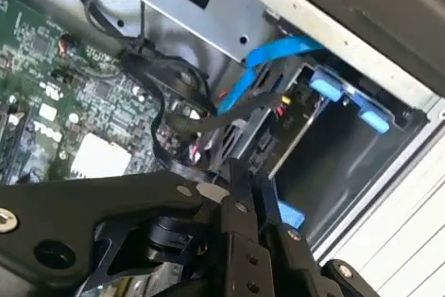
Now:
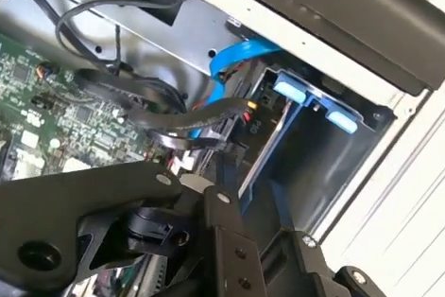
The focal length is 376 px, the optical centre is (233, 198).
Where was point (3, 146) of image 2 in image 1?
[21, 118]
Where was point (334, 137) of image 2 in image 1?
[361, 132]
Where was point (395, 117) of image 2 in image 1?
[428, 120]
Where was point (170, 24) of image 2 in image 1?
[203, 7]
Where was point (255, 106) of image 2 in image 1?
[289, 101]
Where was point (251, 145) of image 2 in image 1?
[281, 138]
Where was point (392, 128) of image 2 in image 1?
[424, 130]
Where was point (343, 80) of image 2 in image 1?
[380, 81]
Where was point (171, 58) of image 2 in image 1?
[197, 38]
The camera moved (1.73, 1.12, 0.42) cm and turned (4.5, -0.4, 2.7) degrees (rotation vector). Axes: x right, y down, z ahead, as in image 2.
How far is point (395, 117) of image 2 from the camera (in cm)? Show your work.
Same point in image 1: (428, 120)
Lens distortion: small
Without the rotation = (428, 120) rotated by (-4.5, 0.4, -2.7) degrees = (425, 141)
Shift in x = 425 − 395 = 30 px
Pixels from centre = 425 − 233 = 192 px
Depth = (focal length × move right − pixels from centre × move ahead) / shift = (376 × 1.73 − 192 × 0.42) / 30 = (650.48 − 80.64) / 30 = 569.84 / 30 = 19.0 cm
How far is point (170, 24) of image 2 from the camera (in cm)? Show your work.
Same point in image 1: (203, 7)
Lens distortion: small
Without the rotation = (203, 7) rotated by (-4.5, 0.4, -2.7) degrees = (199, 44)
Shift in x = 199 − 170 = 29 px
Pixels from centre = 199 − 233 = -34 px
Depth = (focal length × move right − pixels from centre × move ahead) / shift = (376 × 1.73 − (-34) × 0.42) / 29 = (650.48 − (-14.28)) / 29 = 664.76 / 29 = 22.9 cm
